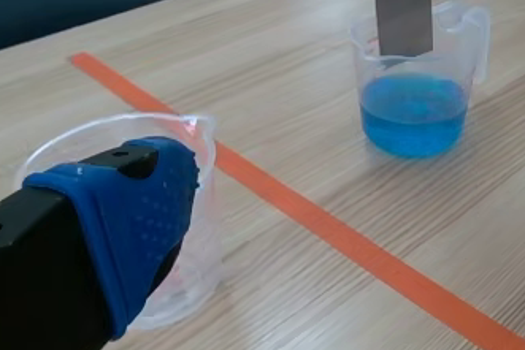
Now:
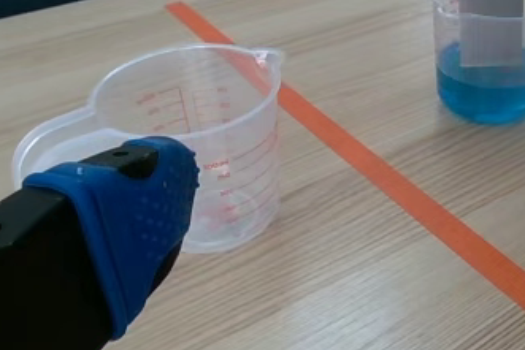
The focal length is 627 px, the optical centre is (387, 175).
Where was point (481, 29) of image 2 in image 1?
[402, 68]
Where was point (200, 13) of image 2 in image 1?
[107, 64]
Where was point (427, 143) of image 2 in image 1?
[359, 184]
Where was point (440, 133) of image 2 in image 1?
[370, 173]
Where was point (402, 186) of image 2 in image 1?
[341, 232]
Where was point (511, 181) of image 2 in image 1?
[445, 215]
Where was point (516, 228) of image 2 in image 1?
[457, 263]
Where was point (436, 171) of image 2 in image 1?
[373, 213]
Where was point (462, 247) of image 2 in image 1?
[408, 289]
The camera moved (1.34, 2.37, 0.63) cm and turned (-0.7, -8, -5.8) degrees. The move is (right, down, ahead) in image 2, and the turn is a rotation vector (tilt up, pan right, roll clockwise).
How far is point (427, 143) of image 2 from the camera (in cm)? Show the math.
In image 1: (359, 184)
Lens distortion: small
With the camera's turn undone = (359, 184) rotated by (0.7, 8, 5.8) degrees = (446, 178)
Parallax in y = 178 - 143 = 35 px
Pixels from centre = 178 - 175 = 3 px
Depth = (focal length · move down - pixels from centre · move ahead) / parallax = (627 · 2.37 - 3 · 0.63) / 35 = (1485.99 - 1.89) / 35 = 1484.1 / 35 = 42.4 cm
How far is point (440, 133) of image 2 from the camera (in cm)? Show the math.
In image 1: (370, 173)
Lens distortion: small
With the camera's turn undone = (370, 173) rotated by (0.7, 8, 5.8) degrees = (458, 168)
Parallax in y = 168 - 133 = 35 px
Pixels from centre = 168 - 175 = -7 px
Depth = (focal length · move down - pixels from centre · move ahead) / parallax = (627 · 2.37 - (-7) · 0.63) / 35 = (1485.99 - (-4.41)) / 35 = 1490.4 / 35 = 42.6 cm
